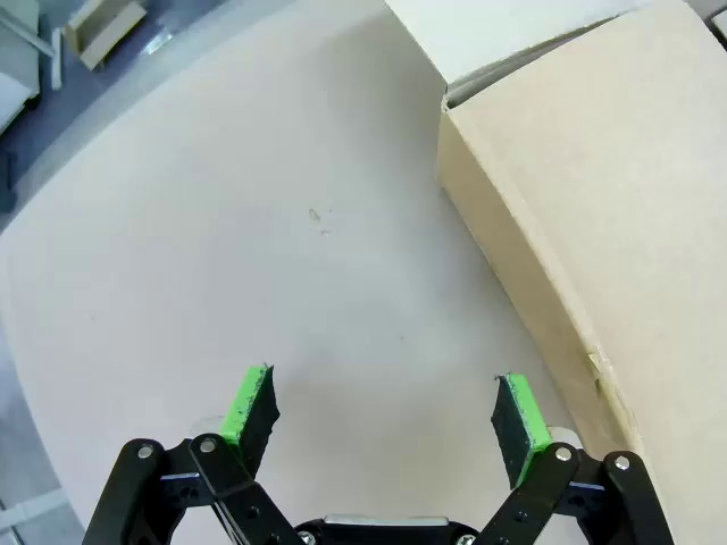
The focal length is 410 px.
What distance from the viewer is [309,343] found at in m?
0.25

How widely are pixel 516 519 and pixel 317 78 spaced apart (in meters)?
0.28

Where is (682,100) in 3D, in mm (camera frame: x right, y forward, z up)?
(136, 126, 76)

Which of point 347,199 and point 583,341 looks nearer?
point 583,341

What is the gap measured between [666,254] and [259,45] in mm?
294

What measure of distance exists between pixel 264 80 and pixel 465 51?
0.18 metres

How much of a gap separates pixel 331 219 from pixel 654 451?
0.694ft

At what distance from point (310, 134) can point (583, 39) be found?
178mm

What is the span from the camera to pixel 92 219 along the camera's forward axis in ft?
0.91

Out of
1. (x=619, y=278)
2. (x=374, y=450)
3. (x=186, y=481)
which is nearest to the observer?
(x=186, y=481)

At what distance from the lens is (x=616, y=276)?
126 millimetres

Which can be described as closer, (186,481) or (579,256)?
(186,481)

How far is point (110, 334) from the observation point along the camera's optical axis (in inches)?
10.44

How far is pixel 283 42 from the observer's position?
0.885 ft

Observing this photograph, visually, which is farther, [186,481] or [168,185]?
[168,185]

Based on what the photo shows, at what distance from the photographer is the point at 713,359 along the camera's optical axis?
114 mm

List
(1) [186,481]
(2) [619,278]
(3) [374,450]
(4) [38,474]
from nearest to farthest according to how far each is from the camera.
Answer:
(1) [186,481]
(2) [619,278]
(3) [374,450]
(4) [38,474]

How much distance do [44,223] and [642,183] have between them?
1.367 feet

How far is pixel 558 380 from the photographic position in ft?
0.69

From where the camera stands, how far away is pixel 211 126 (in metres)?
0.27

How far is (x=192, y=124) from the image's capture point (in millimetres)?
272

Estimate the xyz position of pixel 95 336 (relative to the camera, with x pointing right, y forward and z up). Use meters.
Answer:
(-0.204, 0.267, -0.044)

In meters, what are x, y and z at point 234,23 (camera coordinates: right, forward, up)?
(-0.461, 1.226, 0.910)
